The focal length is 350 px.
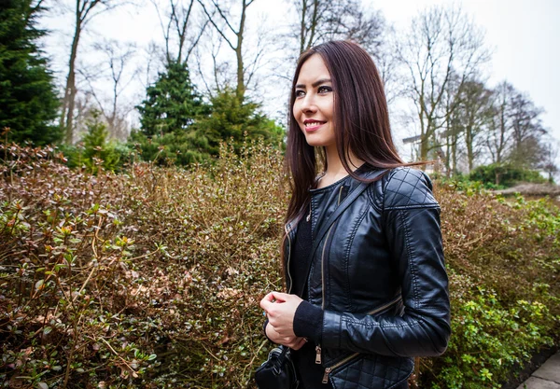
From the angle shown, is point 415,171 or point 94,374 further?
point 94,374

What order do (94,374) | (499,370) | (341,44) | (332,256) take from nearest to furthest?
(332,256), (341,44), (94,374), (499,370)

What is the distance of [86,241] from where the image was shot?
2.21 meters

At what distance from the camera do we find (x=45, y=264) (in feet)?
5.84

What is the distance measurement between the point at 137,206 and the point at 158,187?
40 cm

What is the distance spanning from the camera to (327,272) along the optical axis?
1116 mm

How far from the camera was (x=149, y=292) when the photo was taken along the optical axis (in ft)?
6.91

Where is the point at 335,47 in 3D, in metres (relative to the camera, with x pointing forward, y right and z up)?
(1.29, 0.21, 0.55)

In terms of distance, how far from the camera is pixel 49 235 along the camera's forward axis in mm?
1698

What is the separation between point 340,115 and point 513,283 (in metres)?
3.76

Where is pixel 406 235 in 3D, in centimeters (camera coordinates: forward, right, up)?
(100, 36, -12)

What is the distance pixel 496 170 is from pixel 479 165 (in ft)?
4.48

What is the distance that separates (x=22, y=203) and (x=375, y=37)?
16815 millimetres

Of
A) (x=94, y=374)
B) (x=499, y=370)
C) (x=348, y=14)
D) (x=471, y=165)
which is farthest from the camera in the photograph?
(x=471, y=165)

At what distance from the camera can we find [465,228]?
4203 mm

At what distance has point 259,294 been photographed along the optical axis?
237cm

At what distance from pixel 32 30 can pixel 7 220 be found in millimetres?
10288

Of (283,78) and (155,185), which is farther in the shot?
(283,78)

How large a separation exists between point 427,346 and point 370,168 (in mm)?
584

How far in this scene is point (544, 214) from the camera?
18.3ft

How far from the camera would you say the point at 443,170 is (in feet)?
23.2

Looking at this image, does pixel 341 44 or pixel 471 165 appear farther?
pixel 471 165

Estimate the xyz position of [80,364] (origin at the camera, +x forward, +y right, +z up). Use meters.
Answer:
(1.60, -0.92, -0.78)
